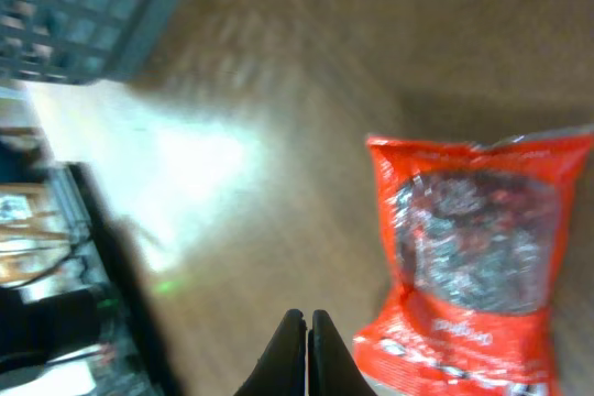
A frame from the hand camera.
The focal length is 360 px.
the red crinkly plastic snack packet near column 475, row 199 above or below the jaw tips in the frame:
Above.
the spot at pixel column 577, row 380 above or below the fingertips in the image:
Below.
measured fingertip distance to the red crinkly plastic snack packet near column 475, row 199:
13.1 centimeters.
